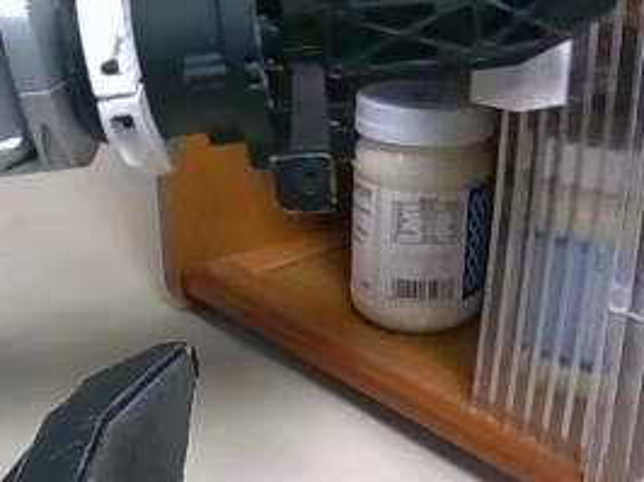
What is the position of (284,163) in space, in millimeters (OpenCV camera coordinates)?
(-9, -18, 224)

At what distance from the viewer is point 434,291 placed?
372 mm

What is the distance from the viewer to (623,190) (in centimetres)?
26.2

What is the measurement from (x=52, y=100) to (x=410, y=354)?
175 mm

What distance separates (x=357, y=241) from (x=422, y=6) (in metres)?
0.163

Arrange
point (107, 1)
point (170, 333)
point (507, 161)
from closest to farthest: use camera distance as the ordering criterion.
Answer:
1. point (107, 1)
2. point (507, 161)
3. point (170, 333)

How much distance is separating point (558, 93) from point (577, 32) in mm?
26

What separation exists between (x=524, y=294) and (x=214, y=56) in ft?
0.410

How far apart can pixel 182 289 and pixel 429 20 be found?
0.761 ft

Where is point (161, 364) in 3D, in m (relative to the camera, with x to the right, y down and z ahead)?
(-0.017, 0.013, 0.102)

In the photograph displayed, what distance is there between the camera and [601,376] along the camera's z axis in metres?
0.278

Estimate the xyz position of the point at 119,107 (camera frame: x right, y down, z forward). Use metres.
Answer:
(-0.048, -0.032, 0.230)

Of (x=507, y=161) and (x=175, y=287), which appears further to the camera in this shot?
(x=175, y=287)

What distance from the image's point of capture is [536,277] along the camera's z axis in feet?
0.949

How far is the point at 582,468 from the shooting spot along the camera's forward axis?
0.947 feet

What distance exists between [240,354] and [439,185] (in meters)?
0.113

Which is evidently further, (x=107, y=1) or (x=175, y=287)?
(x=175, y=287)

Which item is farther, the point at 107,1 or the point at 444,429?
the point at 444,429

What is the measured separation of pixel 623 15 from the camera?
0.251m

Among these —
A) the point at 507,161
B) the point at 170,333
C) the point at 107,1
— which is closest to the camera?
the point at 107,1

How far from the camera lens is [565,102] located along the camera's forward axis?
0.883 ft

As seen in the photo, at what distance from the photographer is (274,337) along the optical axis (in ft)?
1.271

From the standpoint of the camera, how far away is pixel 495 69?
0.273 meters
